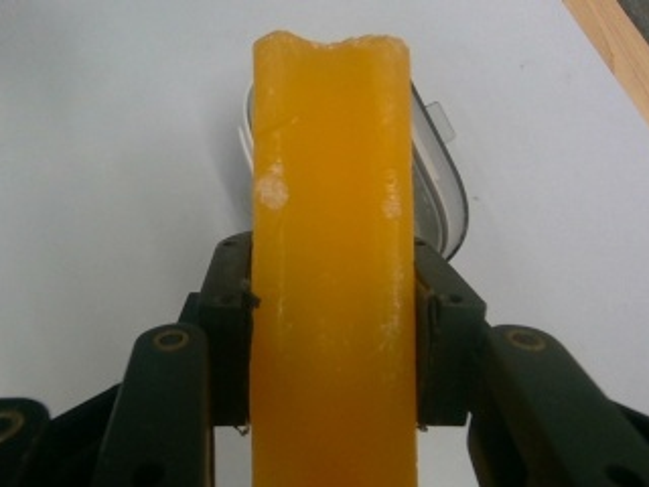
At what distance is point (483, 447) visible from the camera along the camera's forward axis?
0.073 metres

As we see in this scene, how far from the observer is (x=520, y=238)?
270 millimetres

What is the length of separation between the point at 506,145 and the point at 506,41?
2.93 inches

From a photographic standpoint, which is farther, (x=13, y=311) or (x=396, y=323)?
(x=13, y=311)

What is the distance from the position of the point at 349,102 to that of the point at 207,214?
6.82 inches

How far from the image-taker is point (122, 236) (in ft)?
0.770

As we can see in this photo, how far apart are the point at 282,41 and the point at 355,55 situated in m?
0.015

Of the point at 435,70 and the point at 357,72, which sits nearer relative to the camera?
the point at 357,72

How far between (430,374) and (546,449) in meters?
0.029

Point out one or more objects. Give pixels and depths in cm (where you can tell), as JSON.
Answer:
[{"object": "orange block", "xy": [331, 266], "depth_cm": 8.3}, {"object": "clear shallow dish", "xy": [447, 193]}]

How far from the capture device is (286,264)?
0.083 m

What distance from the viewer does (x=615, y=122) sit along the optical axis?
0.978 feet

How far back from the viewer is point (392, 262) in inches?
3.30

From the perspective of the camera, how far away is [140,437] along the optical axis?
50mm

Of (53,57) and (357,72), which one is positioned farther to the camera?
(53,57)

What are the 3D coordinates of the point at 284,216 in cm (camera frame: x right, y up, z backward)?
(-0.8, 0.5, -8.4)

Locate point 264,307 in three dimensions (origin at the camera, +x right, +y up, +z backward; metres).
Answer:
(-0.011, -0.012, -0.082)

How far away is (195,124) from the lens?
0.839 ft
